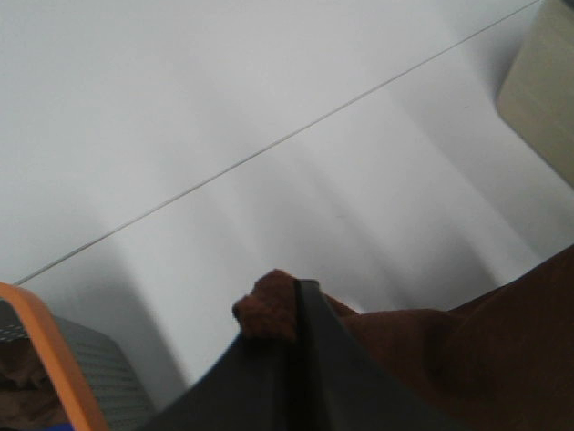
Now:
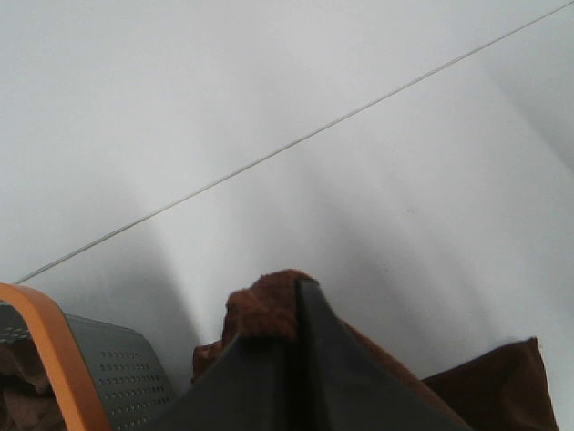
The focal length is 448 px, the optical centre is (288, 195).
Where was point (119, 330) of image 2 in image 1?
[90, 330]
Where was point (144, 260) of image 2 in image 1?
[108, 272]
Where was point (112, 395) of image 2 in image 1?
[88, 375]
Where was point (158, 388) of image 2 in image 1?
[126, 379]
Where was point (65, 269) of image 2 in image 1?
[34, 284]
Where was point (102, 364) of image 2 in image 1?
[78, 352]
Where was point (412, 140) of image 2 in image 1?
[338, 158]
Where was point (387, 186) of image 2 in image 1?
[320, 196]
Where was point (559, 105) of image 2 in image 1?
[454, 125]
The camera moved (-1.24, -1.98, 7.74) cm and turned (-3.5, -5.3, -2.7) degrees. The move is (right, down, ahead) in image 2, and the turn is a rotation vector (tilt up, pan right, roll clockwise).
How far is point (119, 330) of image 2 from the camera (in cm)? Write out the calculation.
In image 1: (90, 330)
Lens distortion: small
With the camera's turn undone = (90, 330) rotated by (3.5, 5.3, 2.7) degrees = (135, 288)
Disparity in y = 288 - 330 = -42 px
Pixels from centre = 288 - 195 = 93 px
Depth = (focal length * move down - pixels from centre * move ahead) / disparity = (448 * (-1.98) - 93 * 7.74) / (-42) = (-887.04 - 719.82) / (-42) = -1606.86 / (-42) = 38.3 cm
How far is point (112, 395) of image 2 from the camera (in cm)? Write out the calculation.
In image 1: (88, 375)
Lens distortion: small
With the camera's turn undone = (88, 375) rotated by (3.5, 5.3, 2.7) degrees = (132, 330)
Disparity in y = 330 - 395 = -65 px
Pixels from centre = 330 - 195 = 135 px
Depth = (focal length * move down - pixels from centre * move ahead) / disparity = (448 * (-1.98) - 135 * 7.74) / (-65) = (-887.04 - 1044.9) / (-65) = -1931.94 / (-65) = 29.7 cm
